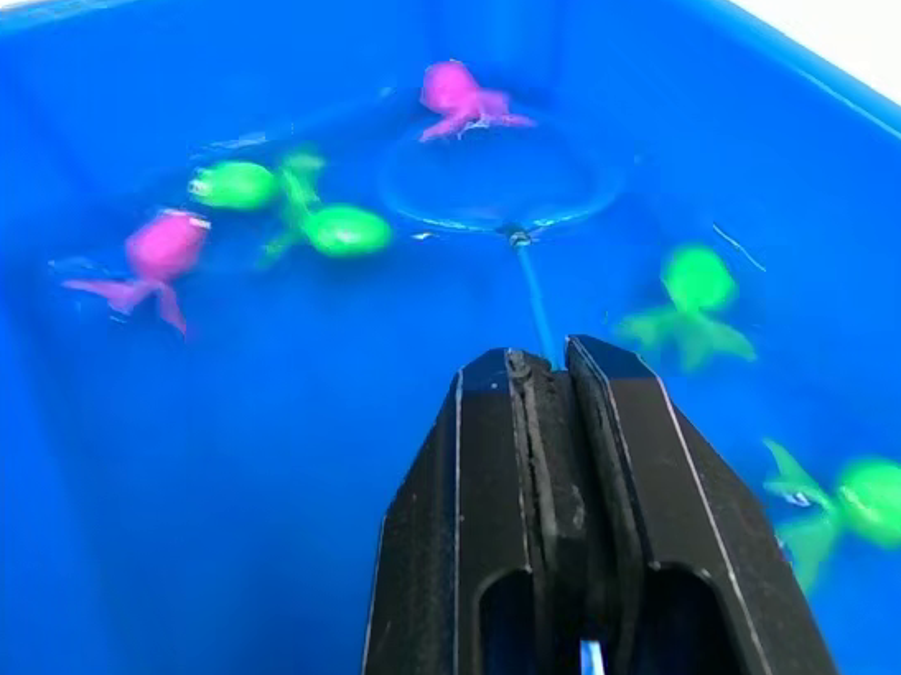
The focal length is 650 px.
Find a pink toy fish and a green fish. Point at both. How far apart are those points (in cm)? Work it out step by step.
Pink toy fish: pixel (163, 249), depth ≈ 18.6 cm
Green fish: pixel (697, 282), depth ≈ 18.0 cm
Difference across the image ≈ 15.3 cm
Depth difference = 18.6 - 18.0 = 0.6 cm
Distance = √(difference across the image² + depth difference²) = √(15.3² + 0.6²) = 15.3 cm
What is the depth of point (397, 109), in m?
0.233
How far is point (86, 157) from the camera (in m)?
0.187
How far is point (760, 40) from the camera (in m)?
0.157
